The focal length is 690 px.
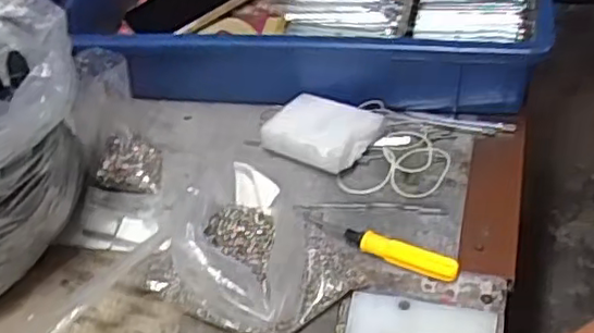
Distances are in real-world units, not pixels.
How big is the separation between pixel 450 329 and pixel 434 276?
44 mm

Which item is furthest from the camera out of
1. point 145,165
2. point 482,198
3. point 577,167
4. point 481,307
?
point 577,167

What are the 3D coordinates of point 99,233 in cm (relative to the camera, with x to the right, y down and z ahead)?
(-15.3, 5.2, 53.3)

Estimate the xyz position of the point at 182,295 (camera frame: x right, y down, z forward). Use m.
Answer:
(-0.078, 0.088, 0.466)

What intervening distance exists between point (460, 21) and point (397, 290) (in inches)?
9.18

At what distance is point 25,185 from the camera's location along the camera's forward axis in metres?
0.415

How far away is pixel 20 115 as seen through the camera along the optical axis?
38.1 cm

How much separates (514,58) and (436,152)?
0.298ft

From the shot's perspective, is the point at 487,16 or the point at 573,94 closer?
the point at 487,16

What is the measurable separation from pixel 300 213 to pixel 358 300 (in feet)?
0.280

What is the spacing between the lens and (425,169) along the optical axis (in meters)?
0.537

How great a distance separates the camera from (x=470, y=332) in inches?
16.68

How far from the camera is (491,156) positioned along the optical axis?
534 mm

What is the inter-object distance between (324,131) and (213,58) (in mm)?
114

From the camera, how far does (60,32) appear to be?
0.442 metres

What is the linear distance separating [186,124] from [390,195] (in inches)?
7.98

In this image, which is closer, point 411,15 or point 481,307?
point 481,307

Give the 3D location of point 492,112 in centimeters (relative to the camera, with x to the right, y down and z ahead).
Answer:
(15.9, -4.3, 56.9)

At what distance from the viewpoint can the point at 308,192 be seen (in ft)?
1.773

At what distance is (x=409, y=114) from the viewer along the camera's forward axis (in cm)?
57.6

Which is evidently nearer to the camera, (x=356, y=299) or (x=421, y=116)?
(x=356, y=299)

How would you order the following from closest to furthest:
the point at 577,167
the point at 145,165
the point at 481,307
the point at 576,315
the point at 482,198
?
1. the point at 481,307
2. the point at 482,198
3. the point at 145,165
4. the point at 576,315
5. the point at 577,167

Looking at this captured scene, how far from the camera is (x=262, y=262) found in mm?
495
